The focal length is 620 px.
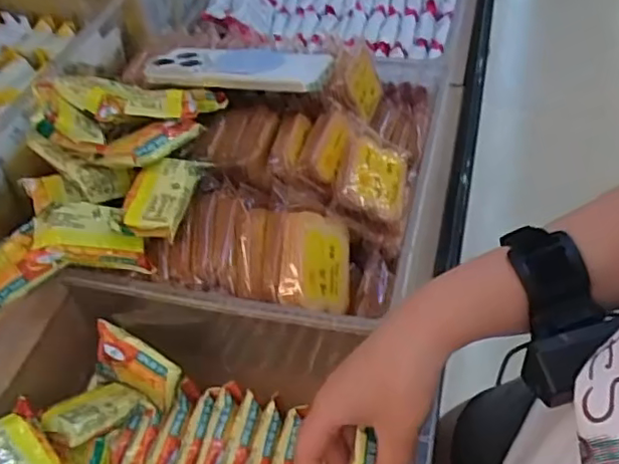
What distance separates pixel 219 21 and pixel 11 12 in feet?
0.691

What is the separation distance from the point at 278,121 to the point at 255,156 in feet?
0.182

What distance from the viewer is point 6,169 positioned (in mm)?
493

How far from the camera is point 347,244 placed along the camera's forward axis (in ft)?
1.589

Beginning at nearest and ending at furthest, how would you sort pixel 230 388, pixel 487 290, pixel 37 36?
pixel 487 290 → pixel 230 388 → pixel 37 36

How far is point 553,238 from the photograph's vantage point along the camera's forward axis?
34.3 cm

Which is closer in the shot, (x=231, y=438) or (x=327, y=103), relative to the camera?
(x=231, y=438)

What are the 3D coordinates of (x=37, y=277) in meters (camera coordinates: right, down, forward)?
(-0.197, 0.033, 0.455)

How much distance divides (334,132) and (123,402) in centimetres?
26.9

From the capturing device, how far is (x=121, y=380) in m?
0.491

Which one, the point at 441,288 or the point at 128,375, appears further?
the point at 128,375

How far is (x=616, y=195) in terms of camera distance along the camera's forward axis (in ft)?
1.149

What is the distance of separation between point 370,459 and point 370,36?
0.489 meters

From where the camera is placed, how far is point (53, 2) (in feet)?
2.043

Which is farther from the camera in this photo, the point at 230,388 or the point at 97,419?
the point at 230,388

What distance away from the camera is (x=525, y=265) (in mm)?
347

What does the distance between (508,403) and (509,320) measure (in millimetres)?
188

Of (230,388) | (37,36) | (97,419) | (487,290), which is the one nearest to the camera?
(487,290)

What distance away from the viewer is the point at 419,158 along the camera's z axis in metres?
0.549

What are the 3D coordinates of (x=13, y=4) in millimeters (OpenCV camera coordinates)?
(-300, -231, 638)

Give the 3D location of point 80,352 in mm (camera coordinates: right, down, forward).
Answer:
(-186, 98, 511)

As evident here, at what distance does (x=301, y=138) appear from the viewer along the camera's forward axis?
0.538 meters

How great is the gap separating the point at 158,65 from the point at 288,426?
31.8 centimetres
